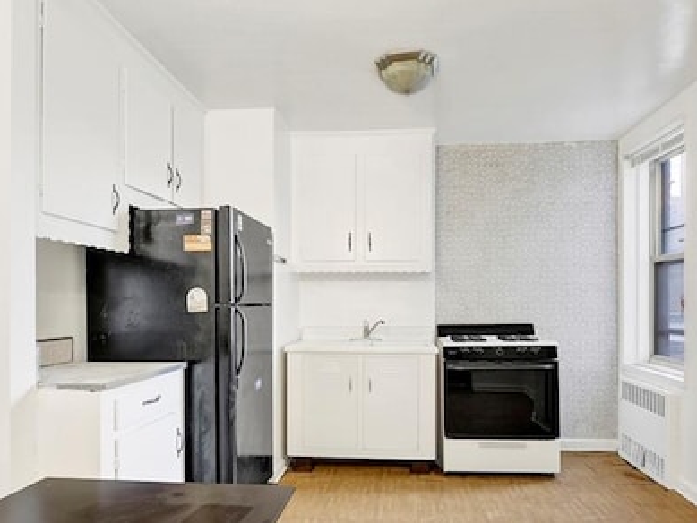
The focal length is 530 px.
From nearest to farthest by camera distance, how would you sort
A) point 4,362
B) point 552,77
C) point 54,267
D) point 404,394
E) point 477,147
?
point 4,362
point 54,267
point 552,77
point 404,394
point 477,147

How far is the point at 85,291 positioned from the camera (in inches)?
104

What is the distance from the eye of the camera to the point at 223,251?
2584mm

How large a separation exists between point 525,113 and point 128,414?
3015 millimetres

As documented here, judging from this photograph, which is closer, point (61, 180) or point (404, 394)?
point (61, 180)

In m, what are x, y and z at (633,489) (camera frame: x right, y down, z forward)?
(1.79, 1.44, 3.14)

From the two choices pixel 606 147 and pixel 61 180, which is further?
pixel 606 147

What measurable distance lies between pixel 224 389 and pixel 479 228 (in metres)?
2.51

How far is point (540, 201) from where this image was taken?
418 cm

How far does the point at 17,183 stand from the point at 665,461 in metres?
3.66

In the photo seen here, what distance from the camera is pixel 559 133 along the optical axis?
4.02 metres

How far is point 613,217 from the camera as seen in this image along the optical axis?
410 cm

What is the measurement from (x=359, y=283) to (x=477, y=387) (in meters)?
1.29

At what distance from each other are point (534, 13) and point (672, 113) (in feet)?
5.24

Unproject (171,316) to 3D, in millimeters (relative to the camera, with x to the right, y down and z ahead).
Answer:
(-842, 268, 2543)

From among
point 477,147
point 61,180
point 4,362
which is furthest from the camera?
point 477,147

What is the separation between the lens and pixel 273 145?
3.59m

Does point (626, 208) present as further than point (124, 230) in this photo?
Yes

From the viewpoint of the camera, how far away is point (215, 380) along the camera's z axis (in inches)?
99.5

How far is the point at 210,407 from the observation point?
2527mm

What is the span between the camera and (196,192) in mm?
3481

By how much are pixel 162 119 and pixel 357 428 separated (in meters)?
2.30

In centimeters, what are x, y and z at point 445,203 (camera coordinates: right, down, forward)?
(78, -46, 428)
